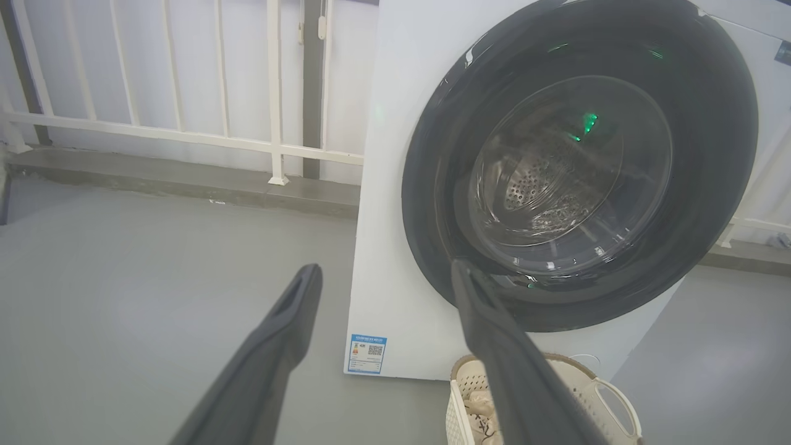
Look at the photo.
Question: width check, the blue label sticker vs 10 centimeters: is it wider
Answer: no

